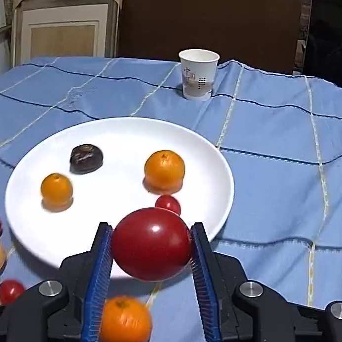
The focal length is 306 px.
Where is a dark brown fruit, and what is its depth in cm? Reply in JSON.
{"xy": [86, 159], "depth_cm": 37.6}
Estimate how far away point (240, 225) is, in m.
0.322
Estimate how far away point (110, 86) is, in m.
0.611
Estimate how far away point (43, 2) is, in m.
1.400
